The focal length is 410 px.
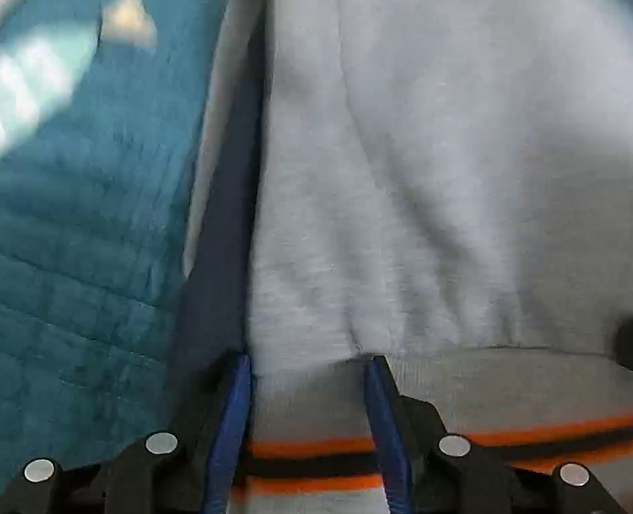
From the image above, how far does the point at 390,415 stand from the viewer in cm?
8.8

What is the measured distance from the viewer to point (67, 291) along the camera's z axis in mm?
115

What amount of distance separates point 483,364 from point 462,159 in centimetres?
7.1

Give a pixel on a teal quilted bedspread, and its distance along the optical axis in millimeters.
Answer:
(51,236), 117 millimeters

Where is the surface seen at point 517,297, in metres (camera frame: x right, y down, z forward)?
(0.070, 0.014, 0.132)

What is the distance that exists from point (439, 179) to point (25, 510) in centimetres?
14.2

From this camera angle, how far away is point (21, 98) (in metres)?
0.125

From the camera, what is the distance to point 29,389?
10.5 centimetres

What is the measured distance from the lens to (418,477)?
69 mm

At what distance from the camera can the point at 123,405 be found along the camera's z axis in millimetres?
111

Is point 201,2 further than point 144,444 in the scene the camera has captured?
Yes

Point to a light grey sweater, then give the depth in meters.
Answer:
[441,155], 0.133 meters

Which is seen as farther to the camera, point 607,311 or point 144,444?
point 607,311

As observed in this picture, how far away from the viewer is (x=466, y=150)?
0.137 metres

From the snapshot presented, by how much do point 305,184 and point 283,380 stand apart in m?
0.059

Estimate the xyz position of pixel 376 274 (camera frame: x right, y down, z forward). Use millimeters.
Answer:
(18, 5, 124)

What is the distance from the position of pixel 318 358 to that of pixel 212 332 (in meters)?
0.031

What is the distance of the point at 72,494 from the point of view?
6.1cm

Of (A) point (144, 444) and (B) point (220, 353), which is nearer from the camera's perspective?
(A) point (144, 444)
